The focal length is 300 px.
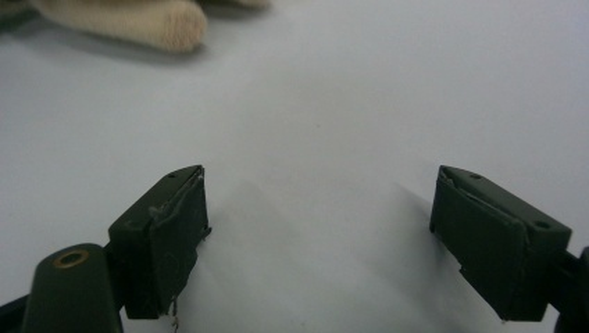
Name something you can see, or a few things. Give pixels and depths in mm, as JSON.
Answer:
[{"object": "sock", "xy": [149, 21], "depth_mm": 130}]

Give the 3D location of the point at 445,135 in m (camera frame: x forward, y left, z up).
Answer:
(0.123, -0.062, 0.013)

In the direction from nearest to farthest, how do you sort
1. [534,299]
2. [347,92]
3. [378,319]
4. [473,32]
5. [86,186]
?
[534,299], [378,319], [86,186], [347,92], [473,32]

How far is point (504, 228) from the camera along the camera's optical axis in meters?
0.062

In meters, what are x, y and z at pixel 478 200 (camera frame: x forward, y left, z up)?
(0.070, -0.043, -0.008)

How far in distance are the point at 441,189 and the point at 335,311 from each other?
0.158 feet

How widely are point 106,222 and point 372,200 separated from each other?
0.093 metres

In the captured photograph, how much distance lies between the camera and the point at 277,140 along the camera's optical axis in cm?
12.1

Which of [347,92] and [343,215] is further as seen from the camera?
[347,92]

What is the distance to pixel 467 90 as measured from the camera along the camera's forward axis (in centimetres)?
13.5

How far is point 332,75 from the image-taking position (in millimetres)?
138

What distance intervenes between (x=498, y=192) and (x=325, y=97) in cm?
7.8

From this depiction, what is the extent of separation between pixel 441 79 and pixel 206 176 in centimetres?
11.2

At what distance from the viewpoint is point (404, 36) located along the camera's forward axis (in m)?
0.153

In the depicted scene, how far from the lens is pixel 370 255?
100 millimetres

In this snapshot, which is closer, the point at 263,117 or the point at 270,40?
the point at 263,117

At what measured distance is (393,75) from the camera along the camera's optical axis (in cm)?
13.9

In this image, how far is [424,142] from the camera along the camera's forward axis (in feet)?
0.398
